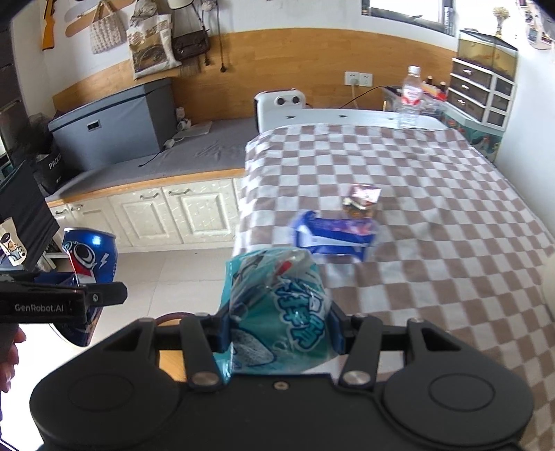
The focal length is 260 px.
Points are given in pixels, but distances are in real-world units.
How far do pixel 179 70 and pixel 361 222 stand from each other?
140.7 centimetres

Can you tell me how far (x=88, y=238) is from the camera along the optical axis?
0.18 metres

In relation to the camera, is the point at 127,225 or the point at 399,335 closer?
the point at 399,335

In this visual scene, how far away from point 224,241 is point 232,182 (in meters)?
0.38

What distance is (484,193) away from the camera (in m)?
0.47

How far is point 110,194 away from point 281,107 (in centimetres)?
91.2

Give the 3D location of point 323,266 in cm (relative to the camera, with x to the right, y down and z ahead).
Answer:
(5.5, 3.5, 34.6)

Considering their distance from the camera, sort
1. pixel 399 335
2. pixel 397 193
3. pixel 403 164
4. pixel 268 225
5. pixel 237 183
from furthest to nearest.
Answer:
pixel 237 183 > pixel 403 164 > pixel 397 193 > pixel 268 225 > pixel 399 335

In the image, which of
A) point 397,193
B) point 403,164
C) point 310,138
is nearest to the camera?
point 397,193

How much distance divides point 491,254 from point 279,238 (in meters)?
0.37

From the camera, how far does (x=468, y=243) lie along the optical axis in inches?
14.27

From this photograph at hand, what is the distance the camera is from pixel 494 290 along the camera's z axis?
292mm

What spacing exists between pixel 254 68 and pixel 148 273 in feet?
4.21

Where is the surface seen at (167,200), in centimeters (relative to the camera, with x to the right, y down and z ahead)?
(-54.8, -19.2, 113.3)

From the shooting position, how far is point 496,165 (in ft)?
3.28

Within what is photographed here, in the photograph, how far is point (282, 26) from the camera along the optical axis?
1028 millimetres

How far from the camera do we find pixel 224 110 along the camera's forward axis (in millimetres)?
1365

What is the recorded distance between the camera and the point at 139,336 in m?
0.08

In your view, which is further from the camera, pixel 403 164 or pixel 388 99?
pixel 388 99

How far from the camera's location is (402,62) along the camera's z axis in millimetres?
1142

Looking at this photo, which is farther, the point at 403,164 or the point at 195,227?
the point at 195,227

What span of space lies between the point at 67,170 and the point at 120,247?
24.17 inches

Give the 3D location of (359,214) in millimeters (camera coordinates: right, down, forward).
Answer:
(123, -42, 399)
